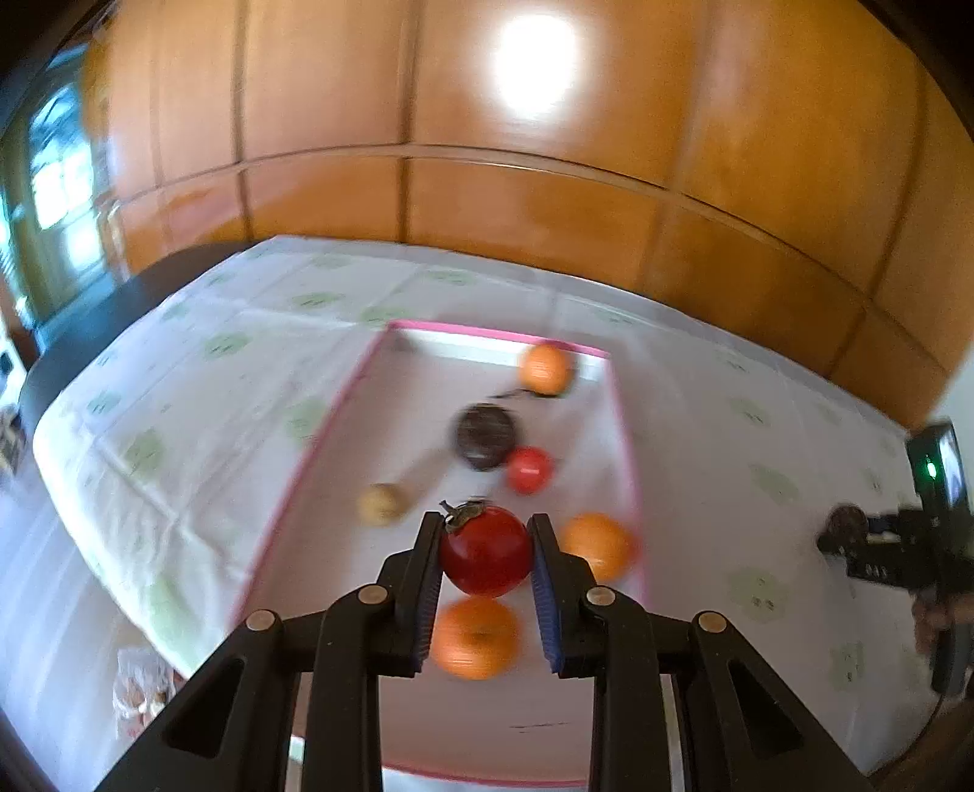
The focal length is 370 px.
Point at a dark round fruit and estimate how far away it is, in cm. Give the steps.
Pixel: (485, 432)
Endpoints: (465, 460), (504, 409)
Span in pixels = sqrt((504 - 465)^2 + (460 - 409)^2) = 64 px
Real span: about 4.1 cm
Depth = focal length * real span / span in pixels = 370 * 4.1 / 64 = 23.7 cm
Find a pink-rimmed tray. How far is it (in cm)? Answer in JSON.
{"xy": [518, 727], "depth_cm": 13.2}
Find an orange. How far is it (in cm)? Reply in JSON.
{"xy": [593, 537], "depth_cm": 17.6}
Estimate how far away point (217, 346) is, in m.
0.316
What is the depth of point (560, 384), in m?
0.276
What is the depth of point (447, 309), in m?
0.379
